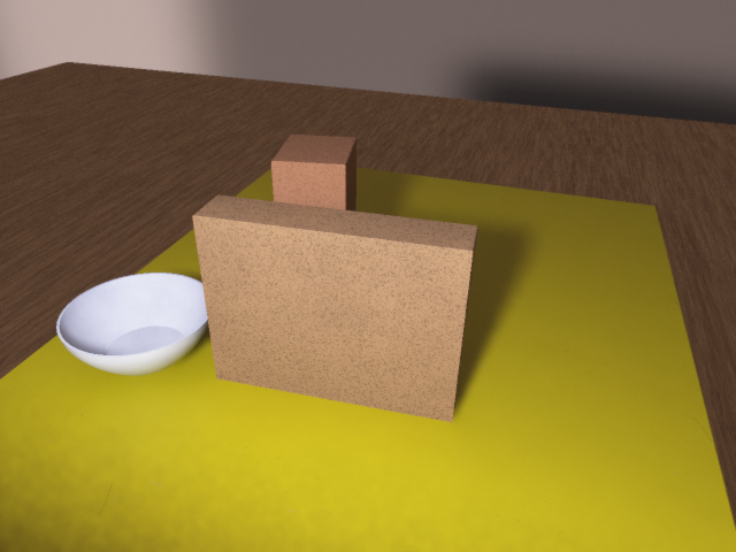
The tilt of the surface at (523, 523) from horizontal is 0 deg.
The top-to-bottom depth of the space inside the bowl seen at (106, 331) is 5 cm.
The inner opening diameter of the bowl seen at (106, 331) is 15 cm.
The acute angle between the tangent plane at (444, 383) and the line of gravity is 0 deg.
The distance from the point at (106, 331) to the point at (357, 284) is 32 cm.
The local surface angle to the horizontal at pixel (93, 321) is 54 deg.
